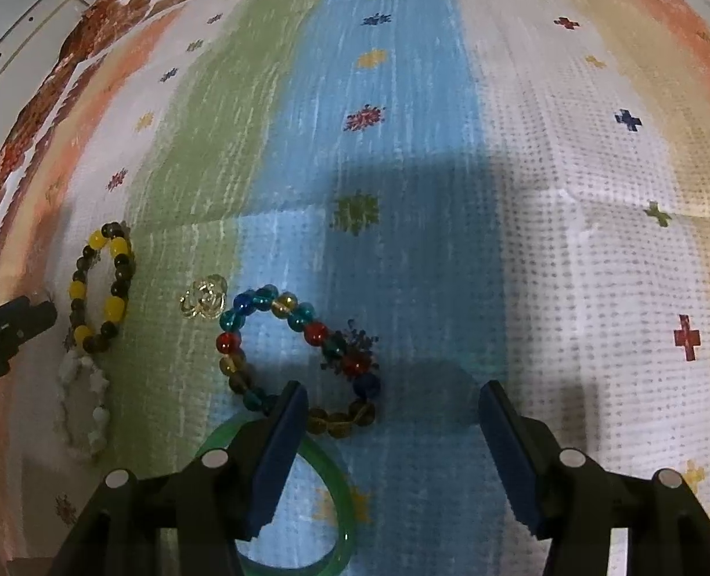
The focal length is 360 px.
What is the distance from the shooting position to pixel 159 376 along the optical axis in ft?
0.493

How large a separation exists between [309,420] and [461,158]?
0.127m

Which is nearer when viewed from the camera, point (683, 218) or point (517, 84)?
point (683, 218)

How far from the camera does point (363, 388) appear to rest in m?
0.125

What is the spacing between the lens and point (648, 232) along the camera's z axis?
11.5 cm

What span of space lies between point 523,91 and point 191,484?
21.4 centimetres

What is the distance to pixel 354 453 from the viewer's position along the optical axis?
0.118 m

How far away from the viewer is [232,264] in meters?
0.160

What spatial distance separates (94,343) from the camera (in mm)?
162

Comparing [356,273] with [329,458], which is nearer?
[329,458]

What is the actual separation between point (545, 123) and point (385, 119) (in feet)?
0.266

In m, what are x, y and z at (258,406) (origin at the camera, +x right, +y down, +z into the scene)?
(-0.039, 0.046, 0.133)

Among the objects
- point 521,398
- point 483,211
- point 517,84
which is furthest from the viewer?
point 517,84

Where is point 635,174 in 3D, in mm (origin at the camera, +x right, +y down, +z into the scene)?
(131, -57, 124)

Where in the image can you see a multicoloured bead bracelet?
(297, 357)

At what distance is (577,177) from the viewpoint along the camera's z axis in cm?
13.1

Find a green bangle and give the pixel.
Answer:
(303, 513)

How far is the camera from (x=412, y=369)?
0.124m

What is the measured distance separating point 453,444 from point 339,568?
6.6cm
